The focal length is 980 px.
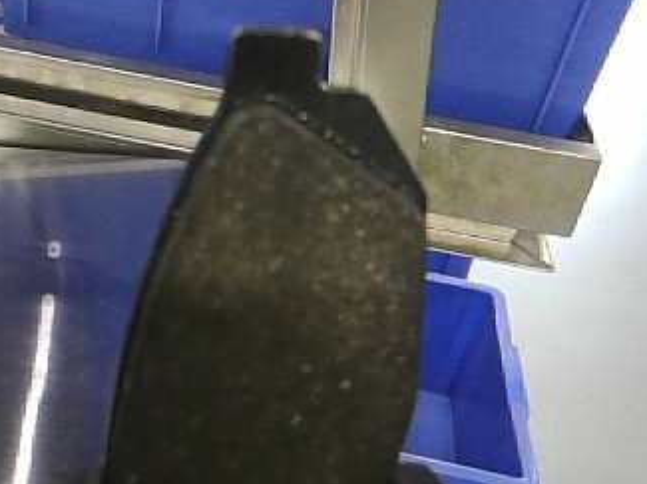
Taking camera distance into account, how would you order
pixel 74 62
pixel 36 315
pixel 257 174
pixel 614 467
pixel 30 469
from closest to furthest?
pixel 257 174 → pixel 30 469 → pixel 36 315 → pixel 74 62 → pixel 614 467

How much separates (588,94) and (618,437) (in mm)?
985

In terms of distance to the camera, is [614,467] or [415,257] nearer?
[415,257]

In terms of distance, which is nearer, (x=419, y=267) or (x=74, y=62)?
(x=419, y=267)

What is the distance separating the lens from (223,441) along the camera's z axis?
0.352 ft

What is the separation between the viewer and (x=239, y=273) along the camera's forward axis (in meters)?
0.107

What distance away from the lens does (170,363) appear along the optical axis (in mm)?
106

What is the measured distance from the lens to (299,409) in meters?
0.108

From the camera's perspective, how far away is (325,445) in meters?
0.109

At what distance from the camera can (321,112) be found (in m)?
0.110

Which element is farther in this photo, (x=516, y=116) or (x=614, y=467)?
(x=614, y=467)

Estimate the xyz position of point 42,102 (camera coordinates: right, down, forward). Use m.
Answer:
(-0.200, -0.100, 0.694)

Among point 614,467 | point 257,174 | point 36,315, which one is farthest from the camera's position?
point 614,467

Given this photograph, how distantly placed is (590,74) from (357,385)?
25.91 inches

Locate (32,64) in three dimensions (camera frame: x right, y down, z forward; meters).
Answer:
(-0.207, -0.127, 0.695)

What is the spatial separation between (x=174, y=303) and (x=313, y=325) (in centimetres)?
1.6

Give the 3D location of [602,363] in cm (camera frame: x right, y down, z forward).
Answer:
(48.0, 21.2, 174.9)

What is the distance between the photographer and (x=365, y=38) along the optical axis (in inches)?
24.47

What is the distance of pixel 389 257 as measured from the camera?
111 mm

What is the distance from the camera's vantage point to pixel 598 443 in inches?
61.76

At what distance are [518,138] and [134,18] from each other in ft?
0.958

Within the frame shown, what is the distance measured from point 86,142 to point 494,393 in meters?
0.619

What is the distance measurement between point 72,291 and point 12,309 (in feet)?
0.115
